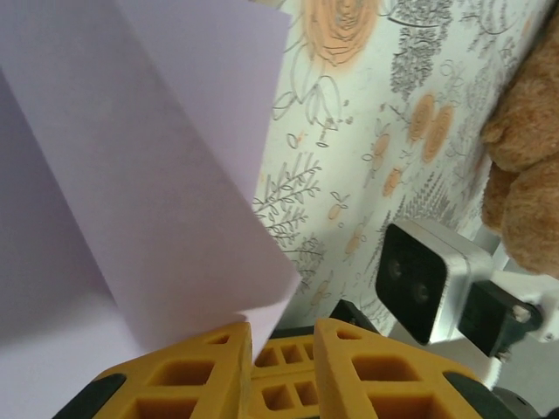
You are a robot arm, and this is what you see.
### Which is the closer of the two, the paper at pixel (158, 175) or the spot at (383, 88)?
The paper at pixel (158, 175), by the look of it.

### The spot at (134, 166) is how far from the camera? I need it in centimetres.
It's about 8.0 cm away.

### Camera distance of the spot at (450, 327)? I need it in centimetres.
That's 13.5 cm.

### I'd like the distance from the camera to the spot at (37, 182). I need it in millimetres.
Close to 67 mm.

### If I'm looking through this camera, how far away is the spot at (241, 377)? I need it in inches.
The spot at (241, 377) sits about 2.8 in away.

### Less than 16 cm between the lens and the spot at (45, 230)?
yes

